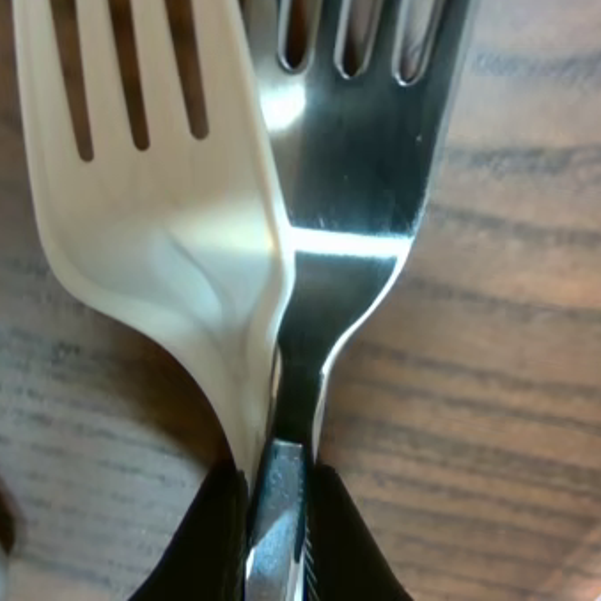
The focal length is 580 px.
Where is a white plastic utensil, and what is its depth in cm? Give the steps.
Position in the image: (158, 217)
Edge pixels: (41, 234), (279, 194)
Span in pixels = sqrt((279 - 41)^2 + (234 - 194)^2) = 241 px
Real span ≈ 3.2 cm
Distance = focal length * real span / span in pixels = 580 * 3.2 / 241 = 7.7 cm
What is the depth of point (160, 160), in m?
0.075
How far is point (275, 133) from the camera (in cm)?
7.4
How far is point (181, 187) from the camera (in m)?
0.076
